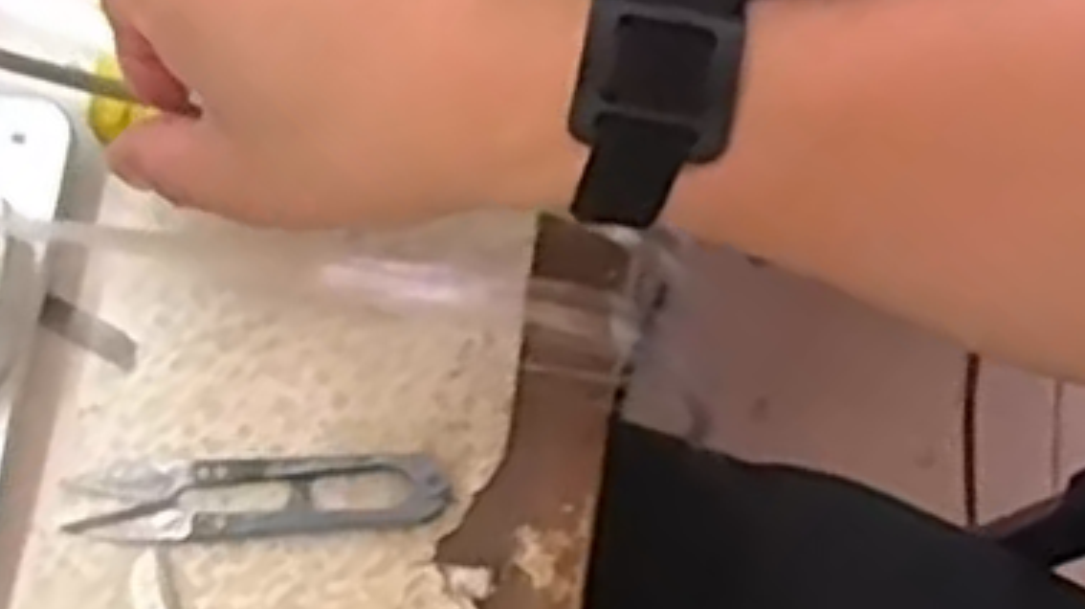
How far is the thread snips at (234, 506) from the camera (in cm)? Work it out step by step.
Edge pixels: (68, 514), (454, 486)
True size ≈ 10.5 cm
Apparent size = sqrt((454 - 68)^2 + (514 - 486)^2) = 387 px
Focal length ≈ 1620 px
Distance = focal length * true size / apparent size = 1620 * 10.5 / 387 = 44.0 cm
